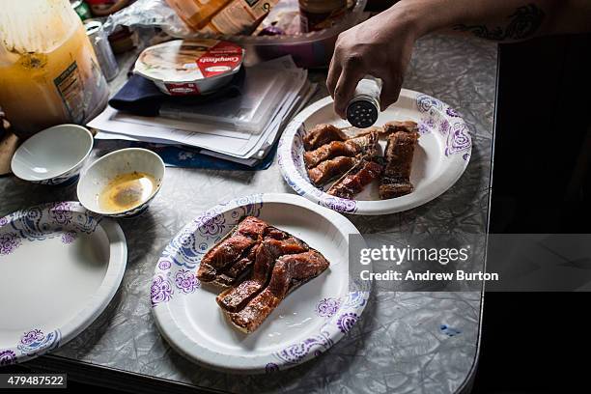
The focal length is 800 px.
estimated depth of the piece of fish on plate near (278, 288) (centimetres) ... 94
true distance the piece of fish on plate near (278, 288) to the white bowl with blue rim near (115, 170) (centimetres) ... 31
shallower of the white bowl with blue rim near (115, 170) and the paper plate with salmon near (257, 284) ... paper plate with salmon
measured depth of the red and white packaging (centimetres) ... 120
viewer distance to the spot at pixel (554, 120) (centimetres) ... 145
